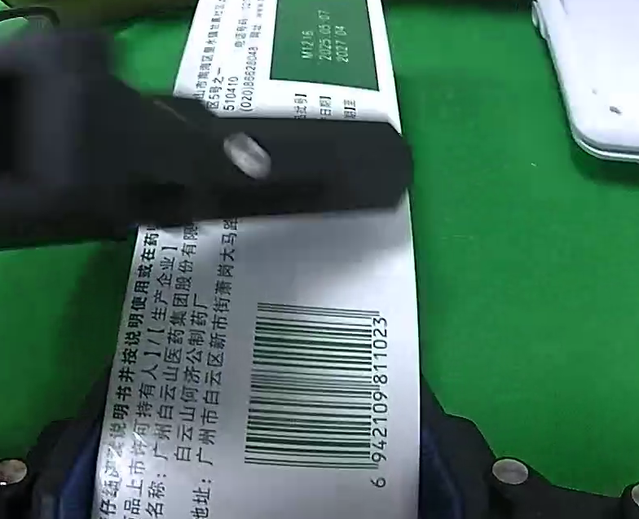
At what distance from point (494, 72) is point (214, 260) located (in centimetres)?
15.1

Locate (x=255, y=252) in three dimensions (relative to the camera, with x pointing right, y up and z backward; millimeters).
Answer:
(-14, 2, -107)

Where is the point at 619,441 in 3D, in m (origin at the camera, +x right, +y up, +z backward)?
(0.090, -0.054, -0.123)

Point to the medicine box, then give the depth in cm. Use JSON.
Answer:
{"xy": [299, 328], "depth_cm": 10.2}

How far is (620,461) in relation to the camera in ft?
0.394

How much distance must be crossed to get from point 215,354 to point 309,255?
2.9 centimetres

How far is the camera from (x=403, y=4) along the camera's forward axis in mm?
221

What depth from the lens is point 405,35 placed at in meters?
0.211

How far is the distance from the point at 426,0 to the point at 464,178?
0.108 metres

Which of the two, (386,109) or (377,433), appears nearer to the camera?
(377,433)

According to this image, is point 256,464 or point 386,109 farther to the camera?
point 386,109

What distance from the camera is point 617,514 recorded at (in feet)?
0.227

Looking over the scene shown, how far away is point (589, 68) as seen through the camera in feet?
0.502

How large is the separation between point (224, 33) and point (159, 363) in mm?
98

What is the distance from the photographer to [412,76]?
0.199m

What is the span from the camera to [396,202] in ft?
0.380

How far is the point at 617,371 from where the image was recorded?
5.22 inches

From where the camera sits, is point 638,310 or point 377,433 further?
point 638,310
